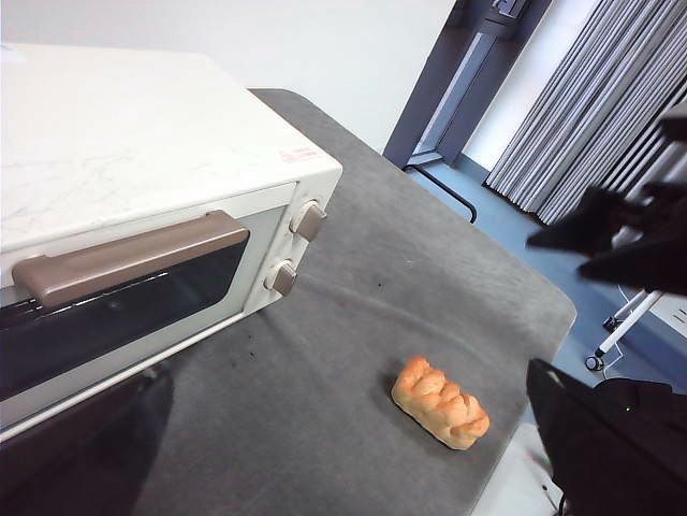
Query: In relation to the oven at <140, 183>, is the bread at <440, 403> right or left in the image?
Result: right
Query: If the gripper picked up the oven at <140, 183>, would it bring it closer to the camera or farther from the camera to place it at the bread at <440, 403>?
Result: farther
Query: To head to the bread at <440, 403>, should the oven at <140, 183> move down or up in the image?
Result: down
